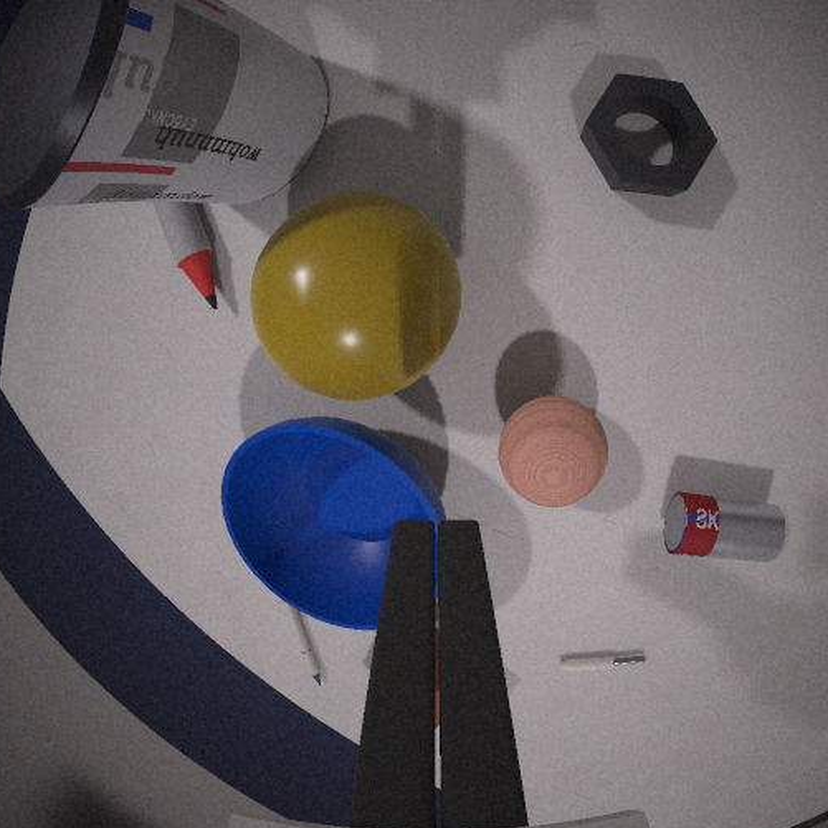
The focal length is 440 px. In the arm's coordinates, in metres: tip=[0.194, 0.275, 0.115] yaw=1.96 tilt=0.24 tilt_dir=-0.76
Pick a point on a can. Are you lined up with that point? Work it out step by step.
Can: pixel (151, 109)
Going straight down, the gripper lands at: (487, 414)
Error right in the picture: about -0.069 m
Error up in the picture: about 0.105 m
Picture right, in the arm's axes = (cos(yaw), sin(yaw)) = (cos(1.96), sin(1.96)) = (-0.379, 0.925)
Picture up, in the arm's axes = (-sin(yaw), cos(yaw)) = (-0.925, -0.379)
Move = error right * picture right + error up * picture up = -0.069 * (-0.379, 0.925) + 0.105 * (-0.925, -0.379) = (-0.071, -0.104) m
Goal = tip + move = (0.194, 0.275) + (-0.071, -0.104) = (0.123, 0.171) m
Length of the move = sqrt((-0.071)^2 + (-0.104)^2) = 0.126 m
Lined up (within 0.02 m)? 0.126 >= 0.02, so no
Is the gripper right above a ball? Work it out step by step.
Ball: pixel (552, 452)
Going straight down, the gripper lands at: (487, 414)
Error right in the picture: about 0.025 m
Error up in the picture: about 0.004 m
Picture right, in the arm's axes = (cos(yaw), sin(yaw)) = (cos(1.96), sin(1.96)) = (-0.379, 0.925)
Picture up, in the arm's axes = (-sin(yaw), cos(yaw)) = (-0.925, -0.379)
Move = error right * picture right + error up * picture up = 0.025 * (-0.379, 0.925) + 0.004 * (-0.925, -0.379) = (-0.013, 0.022) m
Goal = tip + move = (0.194, 0.275) + (-0.013, 0.022) = (0.181, 0.297) m
Length of the move = sqrt((-0.013)^2 + 0.022^2) = 0.026 m
Lined up (within 0.02 m)? 0.026 >= 0.02, so no
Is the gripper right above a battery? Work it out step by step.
Battery: pixel (723, 528)
Going straight down, the gripper lands at: (487, 414)
Error right in the picture: about 0.099 m
Error up in the picture: about -0.029 m
Picture right, in the arm's axes = (cos(yaw), sin(yaw)) = (cos(1.96), sin(1.96)) = (-0.379, 0.925)
Picture up, in the arm's axes = (-sin(yaw), cos(yaw)) = (-0.925, -0.379)
Move = error right * picture right + error up * picture up = 0.099 * (-0.379, 0.925) + (-0.029) * (-0.925, -0.379) = (-0.011, 0.103) m
Goal = tip + move = (0.194, 0.275) + (-0.011, 0.103) = (0.183, 0.378) m
Length of the move = sqrt((-0.011)^2 + 0.103^2) = 0.104 m
Lined up (within 0.02 m)? 0.104 >= 0.02, so no
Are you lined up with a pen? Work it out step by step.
Pen: pixel (301, 640)
Going straight down, the gripper lands at: (487, 414)
Error right in the picture: about -0.110 m
Error up in the picture: about -0.160 m
Picture right, in the arm's axes = (cos(yaw), sin(yaw)) = (cos(1.96), sin(1.96)) = (-0.379, 0.925)
Picture up, in the arm's axes = (-sin(yaw), cos(yaw)) = (-0.925, -0.379)
Move = error right * picture right + error up * picture up = -0.110 * (-0.379, 0.925) + (-0.160) * (-0.925, -0.379) = (0.190, -0.041) m
Goal = tip + move = (0.194, 0.275) + (0.190, -0.041) = (0.384, 0.234) m
Length of the move = sqrt(0.190^2 + (-0.041)^2) = 0.194 m
Lined up (within 0.02 m)? 0.194 >= 0.02, so no
